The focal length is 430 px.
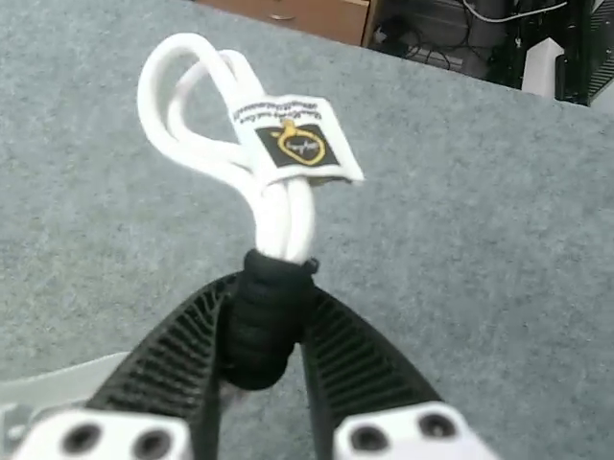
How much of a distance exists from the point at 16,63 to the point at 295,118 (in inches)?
15.57

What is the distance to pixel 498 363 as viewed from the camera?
0.323 metres

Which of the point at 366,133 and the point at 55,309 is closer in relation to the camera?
the point at 55,309

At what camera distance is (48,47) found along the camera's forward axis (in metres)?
0.405

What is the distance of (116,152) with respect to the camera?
37.5 cm

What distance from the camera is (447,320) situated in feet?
1.087

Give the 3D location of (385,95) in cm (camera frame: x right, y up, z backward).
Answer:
(7.6, 11.8, -39.7)

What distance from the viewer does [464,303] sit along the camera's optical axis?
0.336 meters

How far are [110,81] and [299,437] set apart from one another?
33.9 centimetres

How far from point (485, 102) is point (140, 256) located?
329mm

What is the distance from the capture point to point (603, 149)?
38.5cm

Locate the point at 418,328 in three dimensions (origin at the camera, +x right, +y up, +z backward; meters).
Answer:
(0.088, -0.078, -0.329)

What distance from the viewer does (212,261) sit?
34.7 cm

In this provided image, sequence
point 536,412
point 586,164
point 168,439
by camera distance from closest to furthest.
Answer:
point 168,439 → point 536,412 → point 586,164

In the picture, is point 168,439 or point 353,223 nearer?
point 168,439

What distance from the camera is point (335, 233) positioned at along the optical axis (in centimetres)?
35.3

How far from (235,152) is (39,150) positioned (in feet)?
1.059

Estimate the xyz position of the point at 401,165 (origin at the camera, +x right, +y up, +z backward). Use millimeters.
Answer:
(86, 52, -375)

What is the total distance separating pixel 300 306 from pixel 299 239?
18 mm

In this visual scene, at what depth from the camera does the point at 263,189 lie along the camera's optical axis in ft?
0.382

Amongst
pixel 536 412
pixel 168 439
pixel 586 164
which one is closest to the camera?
pixel 168 439

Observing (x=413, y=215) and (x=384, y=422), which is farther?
(x=413, y=215)

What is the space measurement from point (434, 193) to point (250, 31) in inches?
9.07
